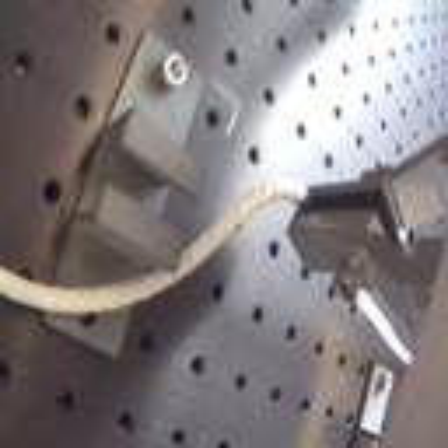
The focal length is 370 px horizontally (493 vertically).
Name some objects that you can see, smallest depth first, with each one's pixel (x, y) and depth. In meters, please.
beige rope: [15, 288], 0.091 m
metal bracket: [117, 232], 0.092 m
silver screw: [176, 71], 0.126 m
metal bracket: [369, 428], 0.207 m

